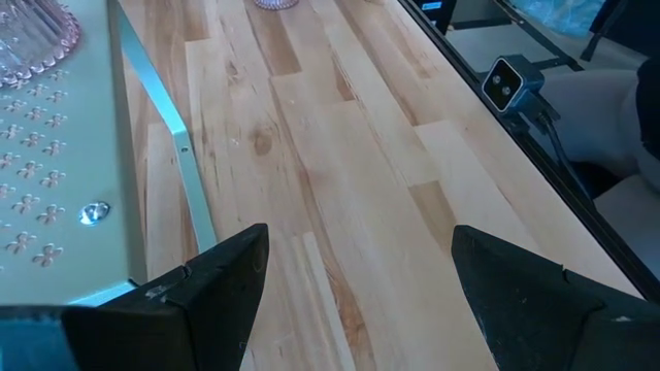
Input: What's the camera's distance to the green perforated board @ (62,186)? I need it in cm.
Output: Roughly 12 centimetres
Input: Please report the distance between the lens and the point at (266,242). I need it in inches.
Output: Roughly 4 inches
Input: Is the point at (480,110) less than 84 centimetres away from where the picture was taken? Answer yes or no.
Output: Yes
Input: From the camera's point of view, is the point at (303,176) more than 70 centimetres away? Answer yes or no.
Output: No
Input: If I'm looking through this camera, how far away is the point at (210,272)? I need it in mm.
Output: Roughly 71 millimetres
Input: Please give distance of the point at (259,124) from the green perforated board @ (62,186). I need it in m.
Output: Roughly 0.24 metres
